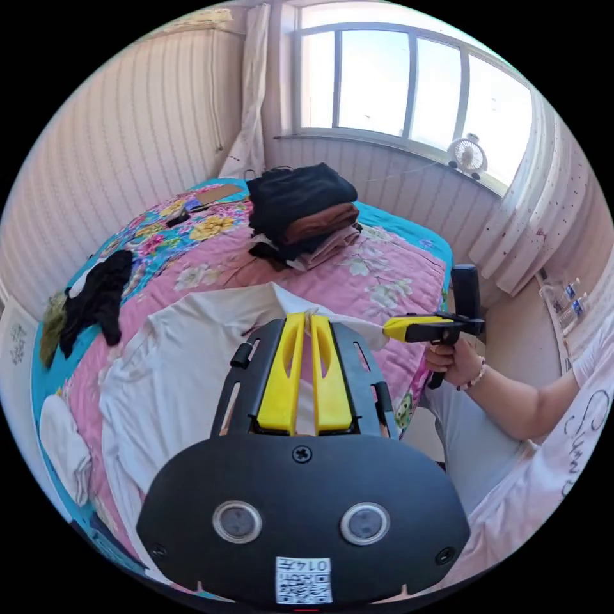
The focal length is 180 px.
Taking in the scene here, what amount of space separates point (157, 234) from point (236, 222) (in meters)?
0.521

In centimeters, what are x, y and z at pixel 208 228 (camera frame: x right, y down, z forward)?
(-48.5, -41.4, 74.4)

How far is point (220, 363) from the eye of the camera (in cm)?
38.9

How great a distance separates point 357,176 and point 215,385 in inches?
66.68

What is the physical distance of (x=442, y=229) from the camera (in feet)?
3.635

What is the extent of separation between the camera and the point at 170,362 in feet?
1.251

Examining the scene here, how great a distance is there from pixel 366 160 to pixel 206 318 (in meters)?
1.571

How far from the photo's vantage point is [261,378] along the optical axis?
0.248 ft

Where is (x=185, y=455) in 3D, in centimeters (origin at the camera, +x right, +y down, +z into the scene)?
(-4.1, 4.8, 4.0)

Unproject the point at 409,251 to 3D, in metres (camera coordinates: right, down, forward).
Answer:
(0.412, -0.253, 0.645)

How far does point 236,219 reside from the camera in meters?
0.795

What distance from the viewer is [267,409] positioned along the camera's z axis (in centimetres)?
6.4

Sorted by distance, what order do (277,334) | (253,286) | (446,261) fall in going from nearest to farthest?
(277,334)
(253,286)
(446,261)

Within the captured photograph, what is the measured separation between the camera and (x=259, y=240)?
581 millimetres

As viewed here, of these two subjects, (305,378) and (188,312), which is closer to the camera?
(305,378)

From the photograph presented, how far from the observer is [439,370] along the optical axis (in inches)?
8.88

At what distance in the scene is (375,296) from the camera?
50.5cm

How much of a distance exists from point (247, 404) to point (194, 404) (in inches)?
14.96

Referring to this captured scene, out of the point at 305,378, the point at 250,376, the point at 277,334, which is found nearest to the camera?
the point at 250,376

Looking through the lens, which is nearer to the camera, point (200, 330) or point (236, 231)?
point (200, 330)

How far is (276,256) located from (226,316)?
9.99 inches

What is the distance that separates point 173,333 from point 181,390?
0.170 metres

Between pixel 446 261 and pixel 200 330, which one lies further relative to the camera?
pixel 446 261
